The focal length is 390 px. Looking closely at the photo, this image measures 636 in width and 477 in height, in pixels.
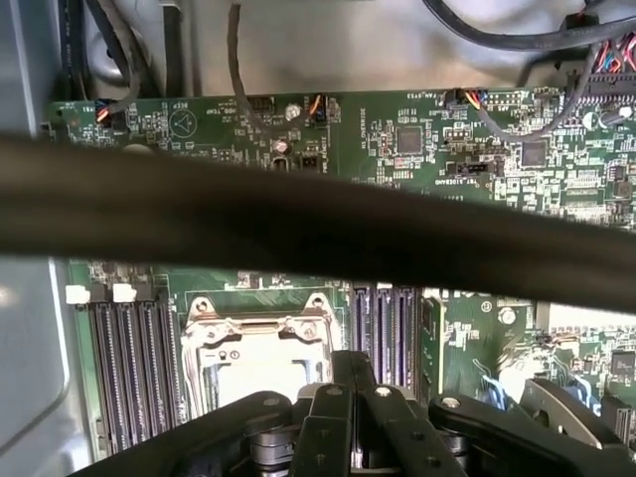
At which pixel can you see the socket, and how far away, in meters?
(260, 343), 0.184 meters

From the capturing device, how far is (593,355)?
197mm

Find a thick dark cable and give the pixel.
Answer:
(299,213)

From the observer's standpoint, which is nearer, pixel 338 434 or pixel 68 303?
pixel 338 434

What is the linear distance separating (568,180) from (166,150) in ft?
0.61

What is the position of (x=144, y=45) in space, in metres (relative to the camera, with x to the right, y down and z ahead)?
(-0.083, -0.094, 0.185)

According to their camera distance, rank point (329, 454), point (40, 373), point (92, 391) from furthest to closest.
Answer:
point (92, 391), point (40, 373), point (329, 454)

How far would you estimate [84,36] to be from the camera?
0.18 m

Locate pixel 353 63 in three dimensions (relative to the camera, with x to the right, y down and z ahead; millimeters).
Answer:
(16, -85, 185)

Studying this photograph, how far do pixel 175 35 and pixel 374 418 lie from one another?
0.605 ft

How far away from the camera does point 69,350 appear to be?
18.3 cm

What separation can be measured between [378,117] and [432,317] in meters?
0.09

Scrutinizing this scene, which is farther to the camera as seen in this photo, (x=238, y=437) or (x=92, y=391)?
(x=92, y=391)

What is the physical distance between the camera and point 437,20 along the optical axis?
182 millimetres

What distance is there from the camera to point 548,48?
16.9 centimetres

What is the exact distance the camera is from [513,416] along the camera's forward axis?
10.3cm

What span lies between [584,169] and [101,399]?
25.7cm

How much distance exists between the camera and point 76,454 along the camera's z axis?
19.2 centimetres

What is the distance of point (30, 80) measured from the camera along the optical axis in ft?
0.54
